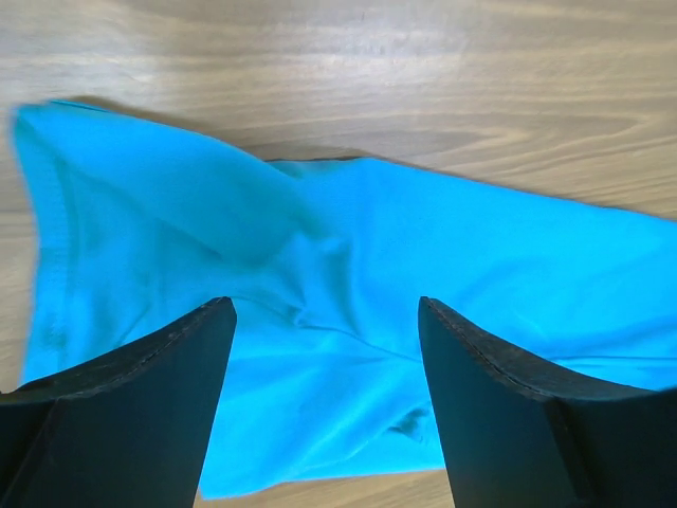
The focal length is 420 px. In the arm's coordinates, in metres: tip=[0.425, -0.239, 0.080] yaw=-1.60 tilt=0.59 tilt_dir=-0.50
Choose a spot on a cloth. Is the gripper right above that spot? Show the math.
Cloth: pixel (161, 219)
Spot straight below the gripper: (292, 250)
Error right in the picture ≈ -0.058 m
Error up in the picture ≈ 0.019 m
Picture right, in the arm's axes = (cos(yaw), sin(yaw)) = (cos(-1.60), sin(-1.60)) = (-0.029, -1.000)
Picture up, in the arm's axes = (-sin(yaw), cos(yaw)) = (1.000, -0.029)
Move = error right × picture right + error up × picture up = -0.058 × (-0.029, -1.000) + 0.019 × (1.000, -0.029) = (0.021, 0.057) m
Target = tip + move = (0.425, -0.239) + (0.021, 0.057) = (0.446, -0.182) m
Distance to move = √(0.021² + 0.057²) = 0.061 m
Lined up (within 0.02 m)? 0.061 ≥ 0.02, so no
